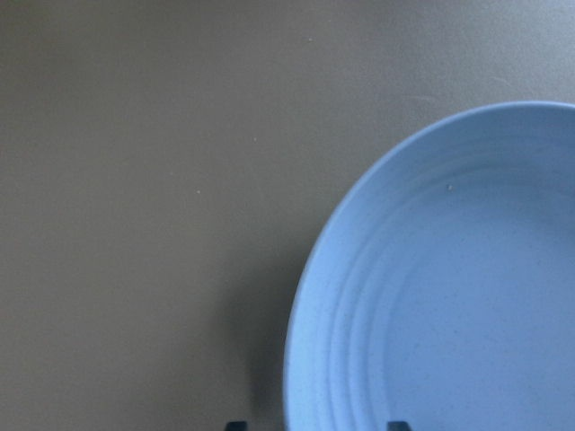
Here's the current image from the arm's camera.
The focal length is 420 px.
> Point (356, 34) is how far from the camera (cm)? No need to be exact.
21 cm.
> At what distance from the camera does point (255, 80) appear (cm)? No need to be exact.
20 cm.
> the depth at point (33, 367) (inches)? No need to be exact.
6 in.
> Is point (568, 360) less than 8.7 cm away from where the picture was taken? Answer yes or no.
No.
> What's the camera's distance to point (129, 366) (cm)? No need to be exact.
17 cm.
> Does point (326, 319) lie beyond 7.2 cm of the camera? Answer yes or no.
Yes.
